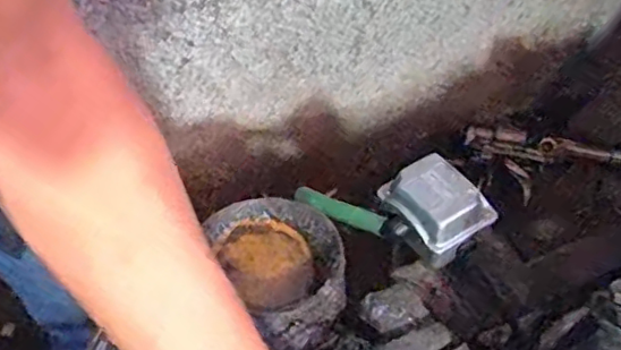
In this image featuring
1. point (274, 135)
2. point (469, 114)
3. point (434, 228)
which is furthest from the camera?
point (469, 114)

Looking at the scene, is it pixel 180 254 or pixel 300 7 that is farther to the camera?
pixel 300 7

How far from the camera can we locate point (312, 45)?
3.716 ft

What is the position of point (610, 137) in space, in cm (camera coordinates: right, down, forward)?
(63.2, -7.9, 137.2)

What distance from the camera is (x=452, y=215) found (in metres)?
0.55

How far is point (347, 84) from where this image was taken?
1.24 m

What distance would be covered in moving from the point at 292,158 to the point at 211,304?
98.5 centimetres

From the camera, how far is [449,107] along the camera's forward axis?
139.1cm

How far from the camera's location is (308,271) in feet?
1.69

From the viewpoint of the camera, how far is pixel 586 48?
1349mm

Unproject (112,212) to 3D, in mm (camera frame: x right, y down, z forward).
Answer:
(-94, 18, 309)

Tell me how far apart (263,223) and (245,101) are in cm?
64.5

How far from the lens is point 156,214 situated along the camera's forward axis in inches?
12.50

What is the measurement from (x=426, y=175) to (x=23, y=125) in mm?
366

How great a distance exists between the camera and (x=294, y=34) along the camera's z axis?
1097 mm

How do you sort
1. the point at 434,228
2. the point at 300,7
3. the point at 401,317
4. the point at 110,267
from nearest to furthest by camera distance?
the point at 110,267, the point at 401,317, the point at 434,228, the point at 300,7

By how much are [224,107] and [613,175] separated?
2.631ft

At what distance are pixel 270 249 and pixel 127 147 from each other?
0.787 feet

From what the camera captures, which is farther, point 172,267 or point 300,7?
point 300,7

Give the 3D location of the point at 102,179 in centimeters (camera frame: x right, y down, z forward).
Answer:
(-9.8, 0.2, 30.6)

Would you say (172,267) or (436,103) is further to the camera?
(436,103)

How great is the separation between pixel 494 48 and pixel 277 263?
3.141 ft

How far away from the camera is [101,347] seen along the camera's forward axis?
1.576 ft
